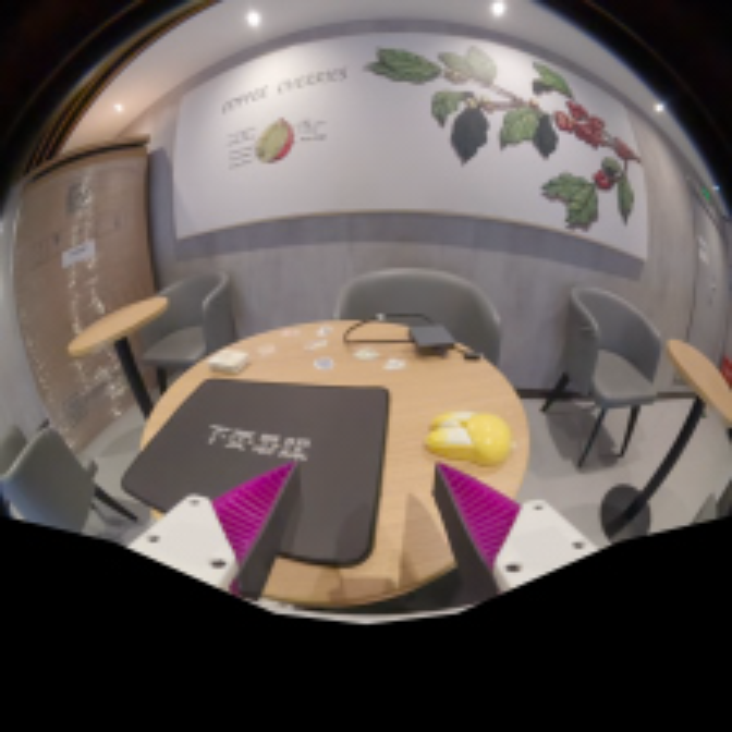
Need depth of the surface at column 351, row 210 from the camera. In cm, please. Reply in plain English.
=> From where the picture was taken, the surface at column 351, row 210 is about 125.2 centimeters away.
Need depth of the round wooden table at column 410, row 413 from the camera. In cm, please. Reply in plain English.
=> From where the picture was taken, the round wooden table at column 410, row 413 is about 35.3 centimeters away.
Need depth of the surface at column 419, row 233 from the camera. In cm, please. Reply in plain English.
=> From where the picture was taken, the surface at column 419, row 233 is about 128.4 centimeters away.
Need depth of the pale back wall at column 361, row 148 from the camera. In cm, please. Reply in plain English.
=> From where the picture was taken, the pale back wall at column 361, row 148 is about 106.2 centimeters away.
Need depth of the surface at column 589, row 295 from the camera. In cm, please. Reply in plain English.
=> From where the picture was taken, the surface at column 589, row 295 is about 114.3 centimeters away.
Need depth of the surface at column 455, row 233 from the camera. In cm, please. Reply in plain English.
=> From where the picture was taken, the surface at column 455, row 233 is about 124.9 centimeters away.
